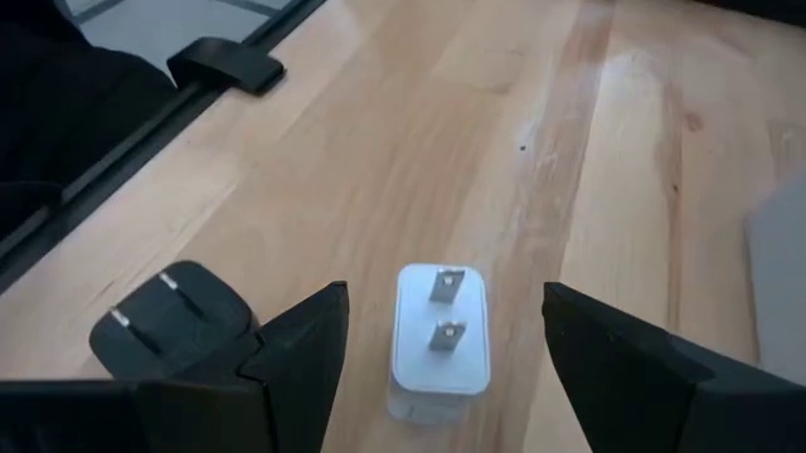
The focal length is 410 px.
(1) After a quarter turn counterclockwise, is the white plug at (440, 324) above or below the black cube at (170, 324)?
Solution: above
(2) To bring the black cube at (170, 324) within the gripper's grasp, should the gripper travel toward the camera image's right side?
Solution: no
